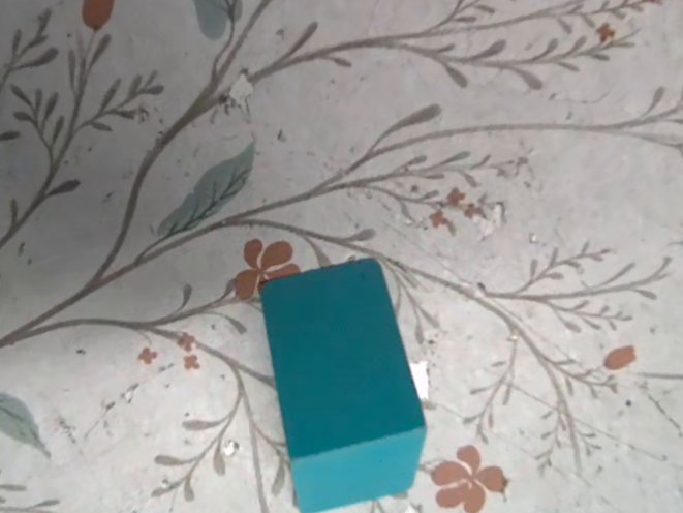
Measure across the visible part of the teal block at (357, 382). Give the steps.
Real size ≈ 2.9 cm
Endpoints: (279, 398), (408, 372)
Size in the image = √((408 − 279)² + (398 − 372)²) = 132 px
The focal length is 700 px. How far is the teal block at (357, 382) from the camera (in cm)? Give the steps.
Distance = focal length × real size / size in the image = 700 × 2.9 / 132 = 15.4 cm
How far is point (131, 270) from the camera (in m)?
0.163
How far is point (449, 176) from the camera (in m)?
0.165
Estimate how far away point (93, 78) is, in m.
0.154
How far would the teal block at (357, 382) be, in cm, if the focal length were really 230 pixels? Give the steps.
Distance = focal length × real size / size in the image = 230 × 2.9 / 132 = 5.1 cm
